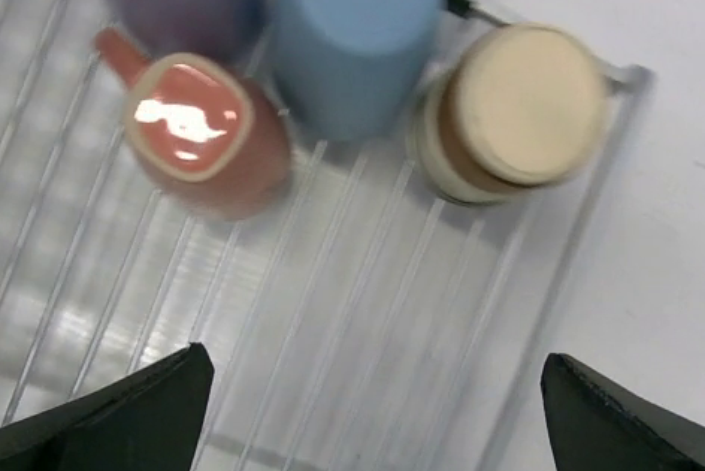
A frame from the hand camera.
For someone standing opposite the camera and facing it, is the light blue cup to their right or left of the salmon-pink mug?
left
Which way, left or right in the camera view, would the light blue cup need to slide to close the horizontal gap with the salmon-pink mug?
left
